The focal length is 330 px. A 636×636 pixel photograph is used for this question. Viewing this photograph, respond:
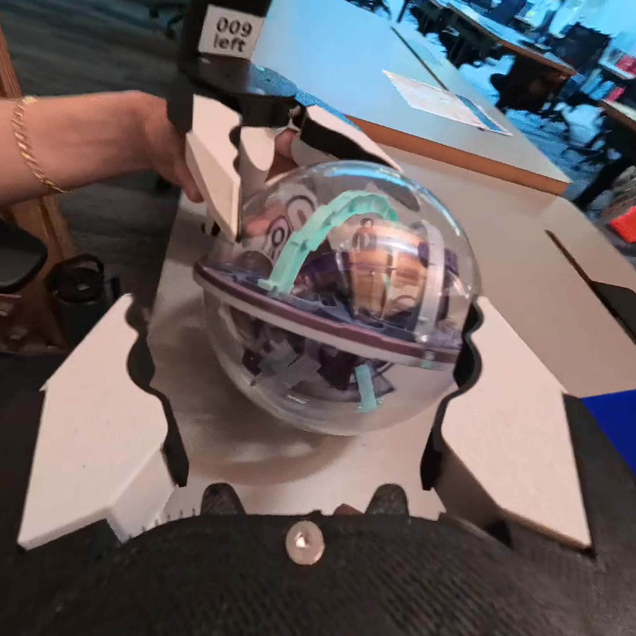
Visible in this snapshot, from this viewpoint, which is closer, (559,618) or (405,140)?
(559,618)

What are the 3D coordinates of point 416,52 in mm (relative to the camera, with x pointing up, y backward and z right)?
(891, -1100, 324)

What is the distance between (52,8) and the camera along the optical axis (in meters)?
2.12

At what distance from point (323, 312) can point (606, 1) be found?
25.913ft

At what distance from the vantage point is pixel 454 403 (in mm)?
78

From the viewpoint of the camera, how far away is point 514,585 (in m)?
0.05

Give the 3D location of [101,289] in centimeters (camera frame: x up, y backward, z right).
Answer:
(7.0, -76.0, -51.5)

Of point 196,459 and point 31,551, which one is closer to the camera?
point 31,551

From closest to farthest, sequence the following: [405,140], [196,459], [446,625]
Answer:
[446,625]
[196,459]
[405,140]

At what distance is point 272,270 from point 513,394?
9.2 centimetres

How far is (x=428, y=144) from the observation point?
611 mm

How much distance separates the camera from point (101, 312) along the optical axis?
0.79 metres

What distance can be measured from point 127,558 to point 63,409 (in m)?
0.04

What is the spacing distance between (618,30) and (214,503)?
7.56 meters

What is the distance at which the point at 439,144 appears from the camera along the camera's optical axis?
0.61 meters

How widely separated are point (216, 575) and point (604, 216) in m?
3.04

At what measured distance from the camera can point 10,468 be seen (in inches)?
2.41

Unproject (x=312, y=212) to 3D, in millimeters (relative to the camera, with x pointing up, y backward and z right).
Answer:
(46, -139, -3)

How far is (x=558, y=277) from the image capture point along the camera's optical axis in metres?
0.50

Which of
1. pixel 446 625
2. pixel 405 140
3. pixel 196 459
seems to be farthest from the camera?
pixel 405 140

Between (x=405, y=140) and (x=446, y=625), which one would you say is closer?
(x=446, y=625)

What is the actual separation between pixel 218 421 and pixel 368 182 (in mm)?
169

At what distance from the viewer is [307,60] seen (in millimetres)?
679
